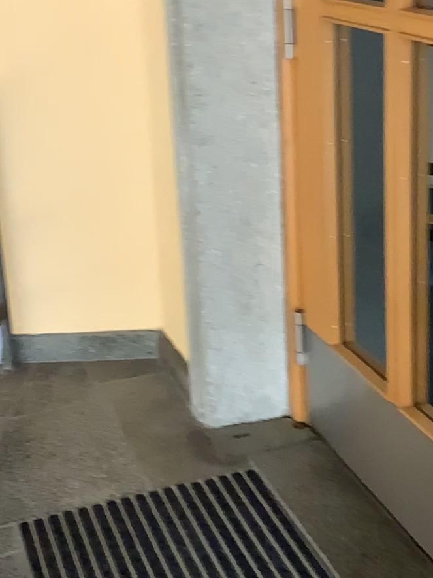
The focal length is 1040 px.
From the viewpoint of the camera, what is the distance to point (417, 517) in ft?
8.17

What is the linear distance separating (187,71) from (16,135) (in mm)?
774

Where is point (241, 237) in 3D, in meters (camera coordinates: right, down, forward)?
(0.07, -0.14, 2.83)

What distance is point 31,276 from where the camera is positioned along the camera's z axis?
347 centimetres

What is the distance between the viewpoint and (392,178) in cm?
220

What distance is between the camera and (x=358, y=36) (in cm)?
248

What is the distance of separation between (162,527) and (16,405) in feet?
2.88

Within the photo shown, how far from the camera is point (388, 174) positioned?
7.25 feet

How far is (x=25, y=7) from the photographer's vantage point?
3.12 meters

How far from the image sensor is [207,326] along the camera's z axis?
2979 mm

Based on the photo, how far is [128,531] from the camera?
2.59 metres

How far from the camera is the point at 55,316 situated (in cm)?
352

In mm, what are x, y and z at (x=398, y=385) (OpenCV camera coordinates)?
(408, 215, 2392)

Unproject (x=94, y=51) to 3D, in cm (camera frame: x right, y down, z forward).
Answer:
(-38, -73, 318)
